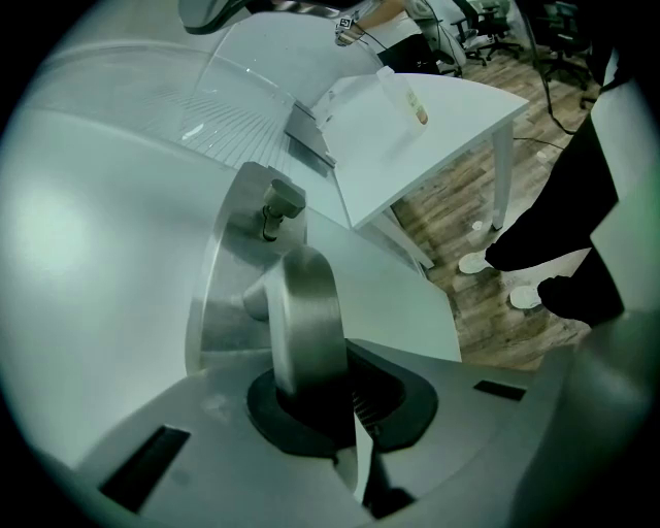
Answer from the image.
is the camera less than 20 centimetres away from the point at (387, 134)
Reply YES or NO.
NO
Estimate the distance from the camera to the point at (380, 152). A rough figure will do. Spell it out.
forty-five centimetres
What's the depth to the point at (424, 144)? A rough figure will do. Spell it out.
thirty-three centimetres
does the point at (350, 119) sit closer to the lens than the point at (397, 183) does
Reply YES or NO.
NO
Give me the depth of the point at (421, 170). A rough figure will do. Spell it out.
thirty-three centimetres
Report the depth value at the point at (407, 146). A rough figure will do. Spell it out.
thirty-seven centimetres
